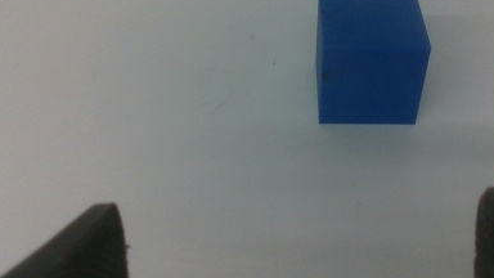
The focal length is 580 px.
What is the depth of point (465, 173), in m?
0.266
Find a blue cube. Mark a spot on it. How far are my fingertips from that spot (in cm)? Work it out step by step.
Where the fingertips would meet: at (311, 231), depth ≈ 11.9 cm
Blue cube: at (373, 41), depth ≈ 25.7 cm
Forward = object depth - fingertip depth = 25.7 - 11.9 = 13.8 cm
Right of the fingertips ≈ 3.2 cm
Down from the fingertips ≈ -5.1 cm
Total distance = √(forward² + right² + down²) = √(13.8² + 3.2² + (-5.1)²) = 15.1 cm
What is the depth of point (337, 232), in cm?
24.3
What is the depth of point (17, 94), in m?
0.308
